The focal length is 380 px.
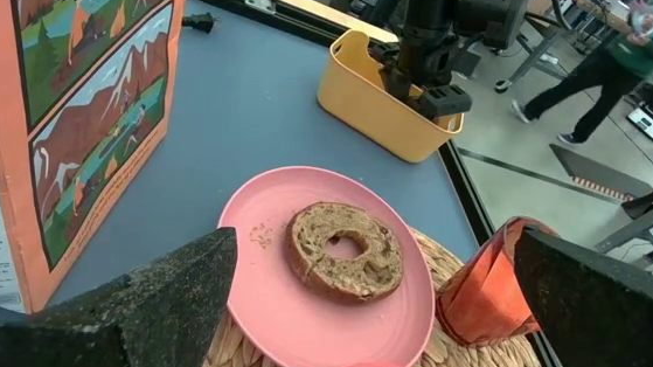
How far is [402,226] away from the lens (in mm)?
372

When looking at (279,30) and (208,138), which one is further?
(279,30)

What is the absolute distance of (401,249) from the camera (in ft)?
1.181

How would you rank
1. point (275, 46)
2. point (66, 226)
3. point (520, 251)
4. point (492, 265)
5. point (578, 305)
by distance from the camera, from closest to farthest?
point (578, 305)
point (520, 251)
point (66, 226)
point (492, 265)
point (275, 46)

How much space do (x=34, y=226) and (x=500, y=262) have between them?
0.303 metres

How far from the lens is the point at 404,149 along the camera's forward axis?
510 millimetres

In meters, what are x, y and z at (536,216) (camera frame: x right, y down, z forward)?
(1.295, 0.205, 2.269)

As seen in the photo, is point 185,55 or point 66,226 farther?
point 185,55

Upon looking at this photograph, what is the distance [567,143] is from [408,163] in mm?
3537

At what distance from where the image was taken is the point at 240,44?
0.541 meters

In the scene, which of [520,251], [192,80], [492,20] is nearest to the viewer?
[520,251]

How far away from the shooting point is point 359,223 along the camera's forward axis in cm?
35.6

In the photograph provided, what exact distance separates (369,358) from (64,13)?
0.269 meters

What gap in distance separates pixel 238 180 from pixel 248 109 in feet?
0.383

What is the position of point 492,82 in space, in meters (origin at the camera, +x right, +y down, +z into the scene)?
(1.604, -0.976, 3.553)

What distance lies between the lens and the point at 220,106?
0.435 meters

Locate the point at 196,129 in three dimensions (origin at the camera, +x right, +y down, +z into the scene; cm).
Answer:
(-13.6, -5.7, 39.6)

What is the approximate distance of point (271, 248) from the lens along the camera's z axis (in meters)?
0.319

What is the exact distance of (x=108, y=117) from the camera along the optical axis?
0.728 feet

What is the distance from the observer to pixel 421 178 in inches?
20.38

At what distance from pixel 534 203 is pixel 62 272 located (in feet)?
8.563

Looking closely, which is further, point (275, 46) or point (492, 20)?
point (275, 46)

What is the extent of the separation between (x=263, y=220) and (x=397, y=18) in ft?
9.656
